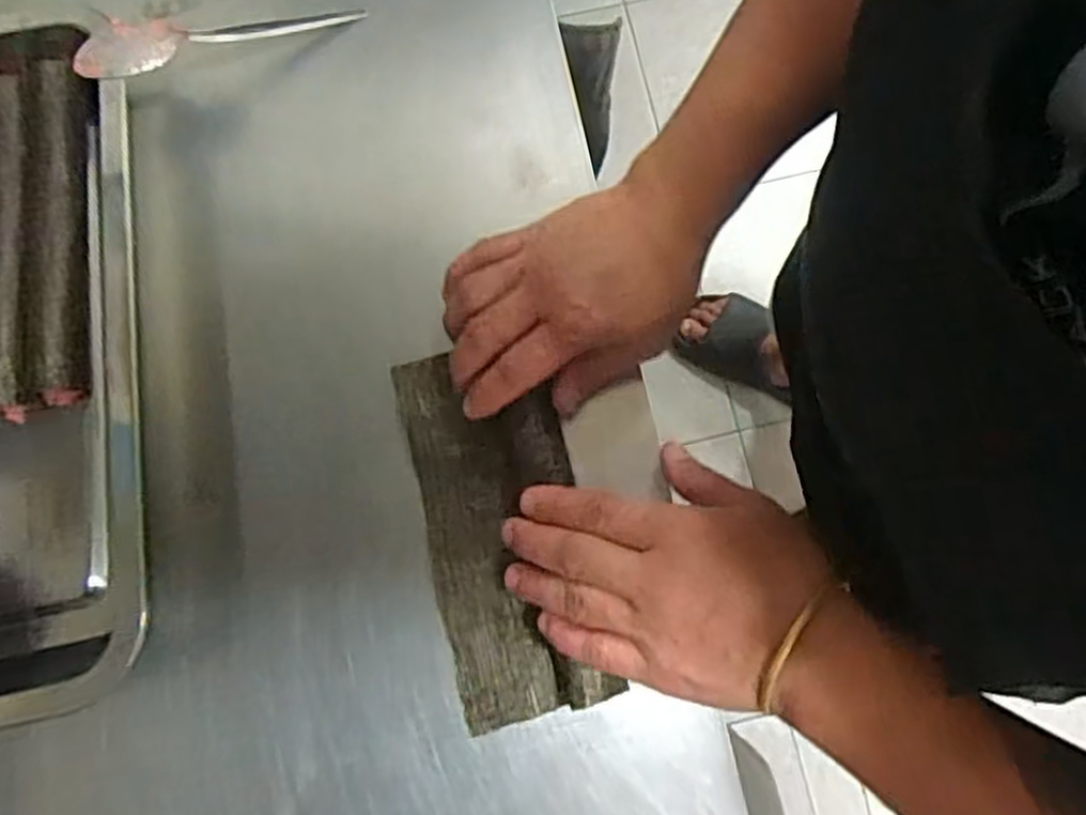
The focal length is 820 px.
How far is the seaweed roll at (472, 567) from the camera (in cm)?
45.0
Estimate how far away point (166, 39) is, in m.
0.502
